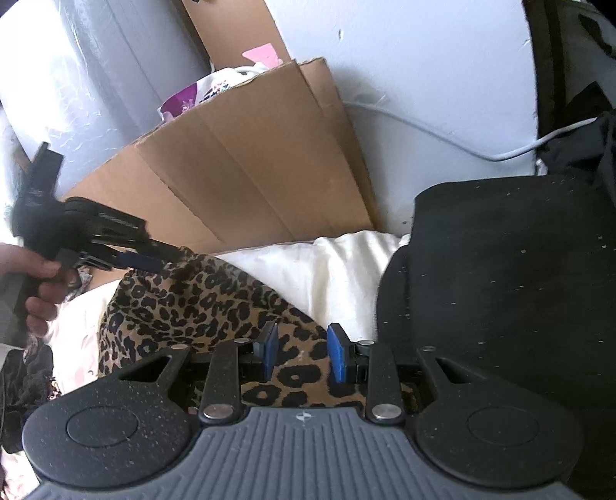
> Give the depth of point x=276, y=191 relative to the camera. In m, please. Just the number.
0.314
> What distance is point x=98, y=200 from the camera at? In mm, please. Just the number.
470
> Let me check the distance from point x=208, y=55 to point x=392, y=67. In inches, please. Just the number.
21.9
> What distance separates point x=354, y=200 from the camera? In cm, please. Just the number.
30.1
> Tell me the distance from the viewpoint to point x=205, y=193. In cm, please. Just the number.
34.4
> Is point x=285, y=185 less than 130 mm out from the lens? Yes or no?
No
